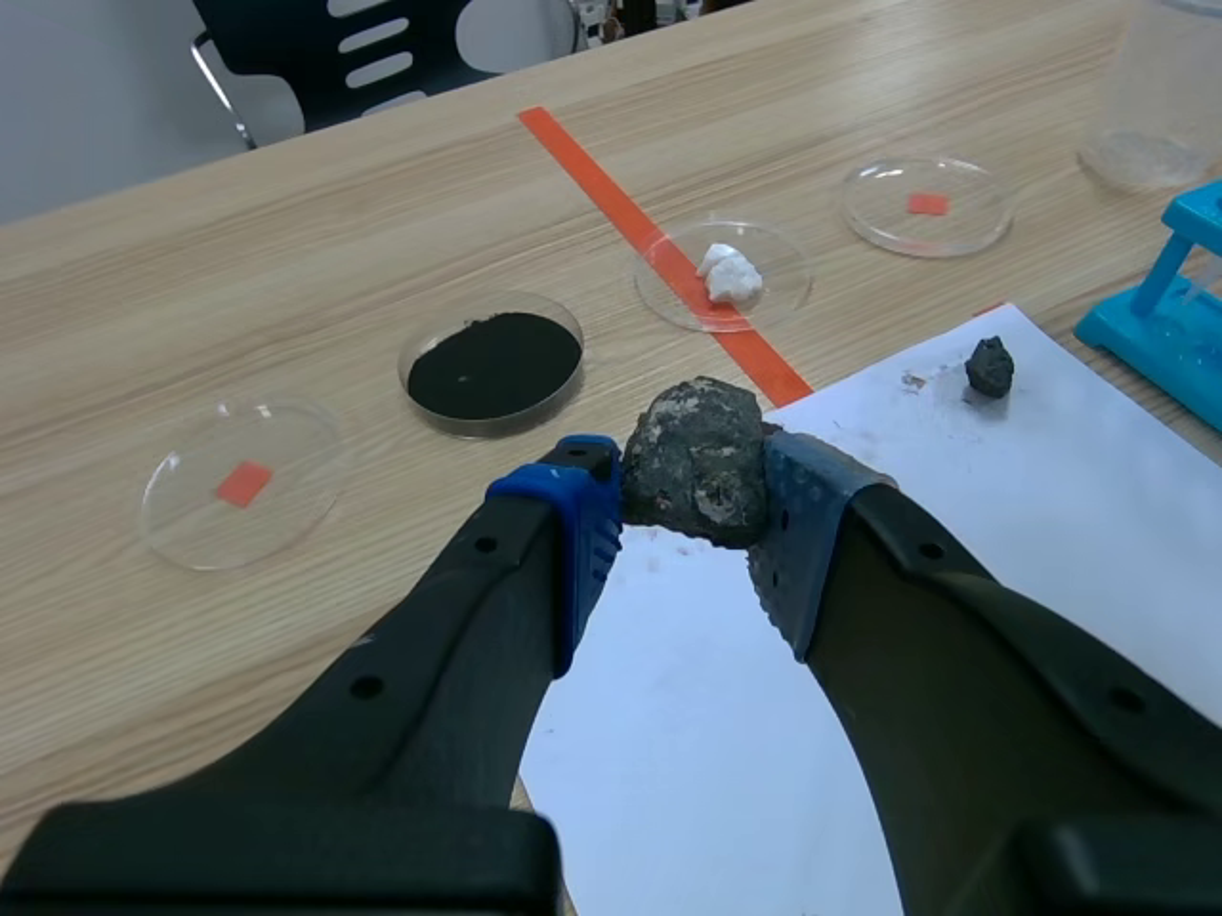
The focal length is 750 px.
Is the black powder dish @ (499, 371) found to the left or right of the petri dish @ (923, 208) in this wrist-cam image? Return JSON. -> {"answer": "left"}
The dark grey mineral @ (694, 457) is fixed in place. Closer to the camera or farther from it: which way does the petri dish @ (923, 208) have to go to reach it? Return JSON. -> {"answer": "closer"}
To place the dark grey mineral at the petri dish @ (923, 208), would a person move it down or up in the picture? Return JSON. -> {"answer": "up"}
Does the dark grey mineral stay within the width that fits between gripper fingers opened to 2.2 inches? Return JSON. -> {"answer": true}
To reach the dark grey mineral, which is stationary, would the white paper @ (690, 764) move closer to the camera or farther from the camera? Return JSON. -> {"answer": "closer"}
